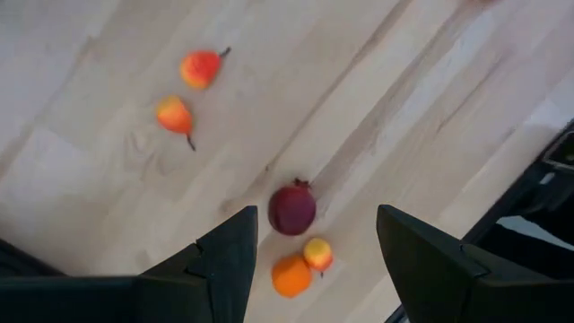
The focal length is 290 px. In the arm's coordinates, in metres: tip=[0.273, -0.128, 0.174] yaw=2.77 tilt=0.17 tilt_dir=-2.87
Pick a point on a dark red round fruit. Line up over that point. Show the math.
Dark red round fruit: at (293, 208)
Going straight down, the gripper lands at: (274, 137)
Gap right in the picture ≈ 0.015 m
Gap up in the picture ≈ -0.064 m
Picture right, in the arm's axes = (cos(yaw), sin(yaw)) = (cos(2.77), sin(2.77)) = (-0.932, 0.363)
Picture up, in the arm's axes = (-sin(yaw), cos(yaw)) = (-0.363, -0.932)
Move = gap right * picture right + gap up * picture up = 0.015 * (-0.932, 0.363) + (-0.064) * (-0.363, -0.932) = (0.009, 0.065) m
Target = tip + move = (0.273, -0.128) + (0.009, 0.065) = (0.282, -0.063) m
Distance to move = sqrt(0.009^2 + 0.065^2) = 0.066 m
Lined up to begin with (within 0.02 m)? 0.066 >= 0.02, so no
